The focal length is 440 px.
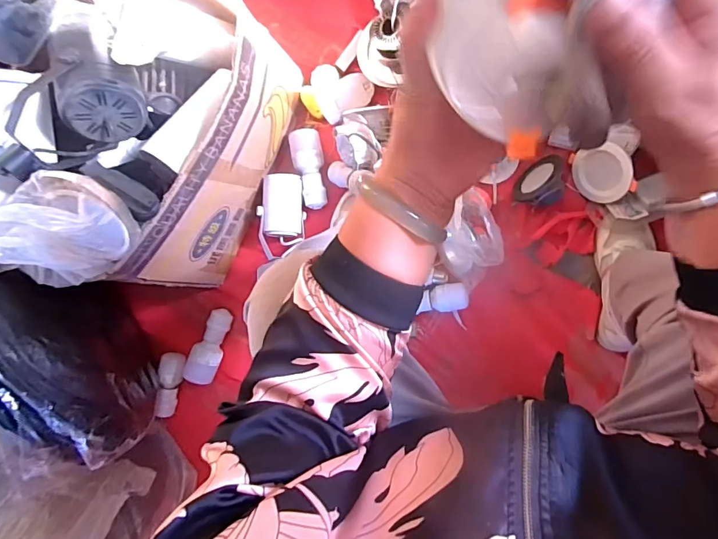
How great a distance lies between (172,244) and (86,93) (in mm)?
234

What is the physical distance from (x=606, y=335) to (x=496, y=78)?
632 millimetres

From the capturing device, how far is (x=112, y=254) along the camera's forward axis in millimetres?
632

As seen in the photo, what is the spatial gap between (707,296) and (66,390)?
72.4 cm

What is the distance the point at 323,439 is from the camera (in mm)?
302

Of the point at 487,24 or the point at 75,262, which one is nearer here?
the point at 487,24

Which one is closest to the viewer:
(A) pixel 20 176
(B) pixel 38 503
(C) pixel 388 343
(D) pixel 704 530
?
(D) pixel 704 530

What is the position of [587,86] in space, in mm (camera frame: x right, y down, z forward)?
(105, -83, 193)

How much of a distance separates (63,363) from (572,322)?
79.0 centimetres

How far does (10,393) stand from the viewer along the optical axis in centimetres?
57.6

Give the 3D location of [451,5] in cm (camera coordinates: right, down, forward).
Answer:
(4.8, -13.6, 22.4)

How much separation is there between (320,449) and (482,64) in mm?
257

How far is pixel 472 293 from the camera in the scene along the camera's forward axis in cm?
79.2

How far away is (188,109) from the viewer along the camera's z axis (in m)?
0.668

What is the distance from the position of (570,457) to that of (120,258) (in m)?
0.613

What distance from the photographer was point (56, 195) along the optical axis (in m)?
0.572

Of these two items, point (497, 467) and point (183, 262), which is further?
point (183, 262)

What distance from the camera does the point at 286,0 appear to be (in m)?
0.884

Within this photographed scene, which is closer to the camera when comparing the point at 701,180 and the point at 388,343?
the point at 701,180

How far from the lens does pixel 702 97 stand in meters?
0.182

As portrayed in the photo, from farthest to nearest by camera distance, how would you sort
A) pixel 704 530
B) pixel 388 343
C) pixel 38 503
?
pixel 38 503, pixel 388 343, pixel 704 530

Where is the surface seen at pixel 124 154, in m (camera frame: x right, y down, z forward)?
(-0.351, -0.174, 0.698)

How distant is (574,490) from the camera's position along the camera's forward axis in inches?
9.36
